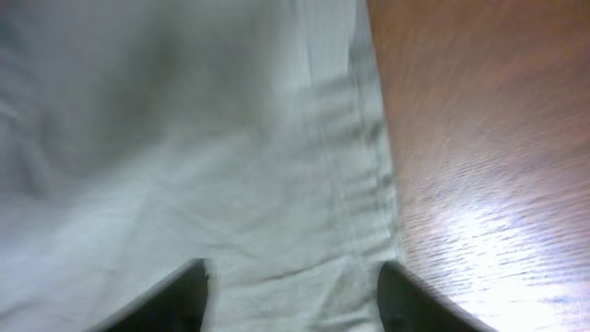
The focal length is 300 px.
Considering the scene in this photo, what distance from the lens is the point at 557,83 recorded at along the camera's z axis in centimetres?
13.3

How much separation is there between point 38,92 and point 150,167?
0.068 m

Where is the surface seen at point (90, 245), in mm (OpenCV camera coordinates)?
(-119, 48, 174)

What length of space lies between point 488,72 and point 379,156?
6.0cm

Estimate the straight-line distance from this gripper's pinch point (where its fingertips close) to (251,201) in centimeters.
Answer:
7.0

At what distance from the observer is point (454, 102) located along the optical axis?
0.454 feet

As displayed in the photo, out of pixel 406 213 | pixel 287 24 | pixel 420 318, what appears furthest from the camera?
pixel 406 213

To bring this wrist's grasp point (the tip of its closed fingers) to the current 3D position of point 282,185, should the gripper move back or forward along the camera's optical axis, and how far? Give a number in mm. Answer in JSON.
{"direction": "forward", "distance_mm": 61}

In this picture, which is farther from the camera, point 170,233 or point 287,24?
point 170,233

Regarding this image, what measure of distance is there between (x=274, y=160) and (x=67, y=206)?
0.404ft

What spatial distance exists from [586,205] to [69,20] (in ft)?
0.876

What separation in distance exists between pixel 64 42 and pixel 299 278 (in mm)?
171

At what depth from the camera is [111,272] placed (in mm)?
175

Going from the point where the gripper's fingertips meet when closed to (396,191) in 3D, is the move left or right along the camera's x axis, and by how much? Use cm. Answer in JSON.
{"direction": "right", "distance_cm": 5.3}

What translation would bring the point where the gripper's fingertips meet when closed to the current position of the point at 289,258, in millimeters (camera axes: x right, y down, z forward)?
(-2, 18, 73)

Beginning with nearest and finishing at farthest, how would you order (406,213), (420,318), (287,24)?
(420,318) → (287,24) → (406,213)

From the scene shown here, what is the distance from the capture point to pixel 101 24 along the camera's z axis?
0.141 meters

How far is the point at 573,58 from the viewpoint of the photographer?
0.425ft

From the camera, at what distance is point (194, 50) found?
0.462ft

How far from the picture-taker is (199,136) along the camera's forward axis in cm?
15.2

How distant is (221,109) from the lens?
148 mm

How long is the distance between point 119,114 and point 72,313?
0.453ft

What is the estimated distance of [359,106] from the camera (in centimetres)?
14.2

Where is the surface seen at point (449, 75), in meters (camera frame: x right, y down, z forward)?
(0.071, -0.041, 0.135)

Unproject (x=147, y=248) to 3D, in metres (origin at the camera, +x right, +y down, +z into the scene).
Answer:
(-0.081, 0.047, 0.168)

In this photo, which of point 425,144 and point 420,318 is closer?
point 420,318
